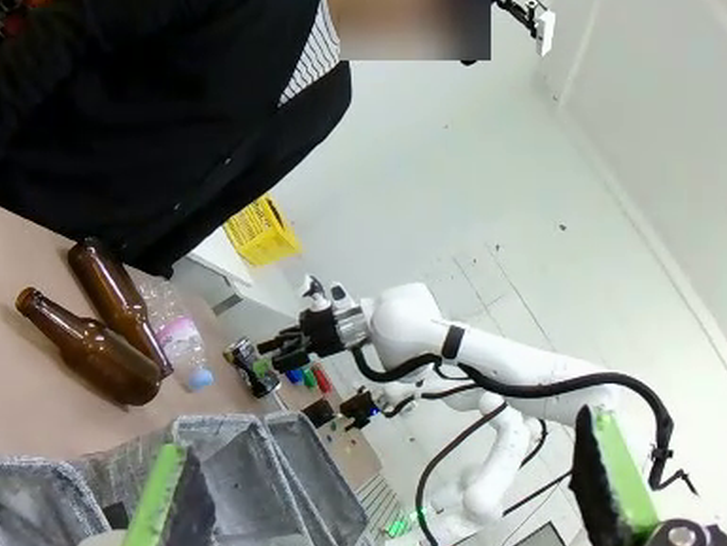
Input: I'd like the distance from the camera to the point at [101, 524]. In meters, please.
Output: About 0.399 m
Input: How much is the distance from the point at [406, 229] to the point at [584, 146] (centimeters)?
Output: About 112.4 cm
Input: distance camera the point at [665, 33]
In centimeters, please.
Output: About 232.0 cm
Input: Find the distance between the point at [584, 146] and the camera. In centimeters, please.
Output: About 371.5 cm
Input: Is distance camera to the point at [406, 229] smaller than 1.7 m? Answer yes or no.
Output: No
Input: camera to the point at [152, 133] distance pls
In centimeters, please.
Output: About 89.5 cm
